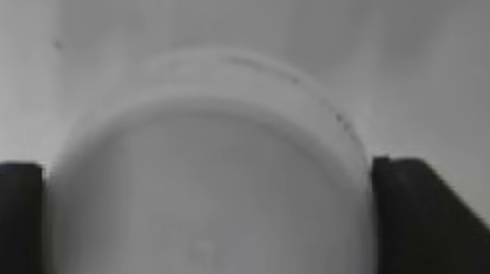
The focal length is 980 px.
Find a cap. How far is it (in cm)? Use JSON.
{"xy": [207, 225], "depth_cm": 10.6}
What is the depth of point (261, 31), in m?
0.140
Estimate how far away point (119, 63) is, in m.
0.143
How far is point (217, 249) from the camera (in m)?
0.107
